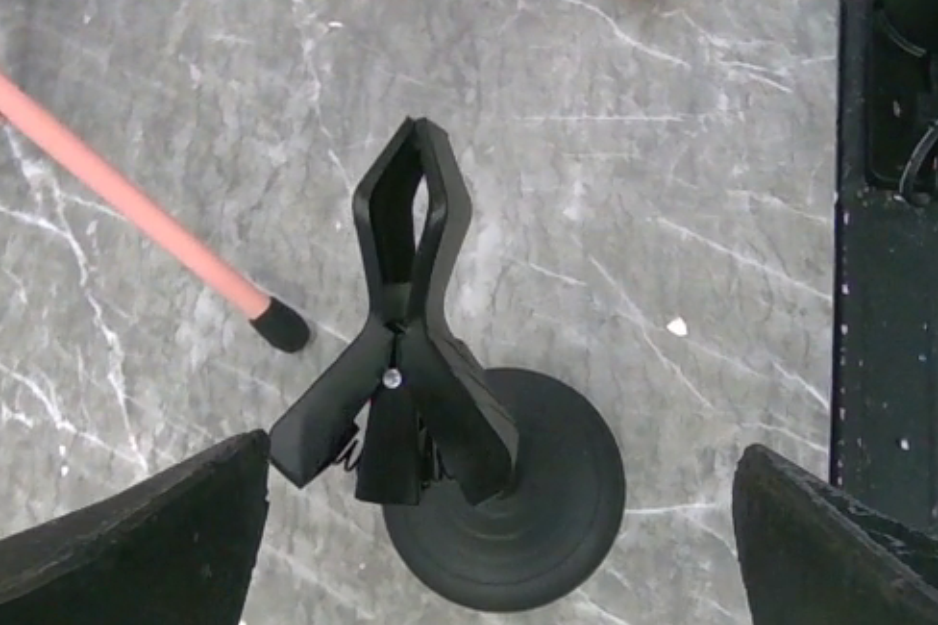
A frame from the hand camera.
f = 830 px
<question>Where in the image can you see the black clip?</question>
<answer>(402,306)</answer>
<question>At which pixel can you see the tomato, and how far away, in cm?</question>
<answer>not in frame</answer>
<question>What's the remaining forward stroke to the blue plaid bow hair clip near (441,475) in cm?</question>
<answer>not in the image</answer>
<question>Point to the pink tripod leg, then give the depth in cm.</question>
<answer>(49,133), 32.4 cm</answer>
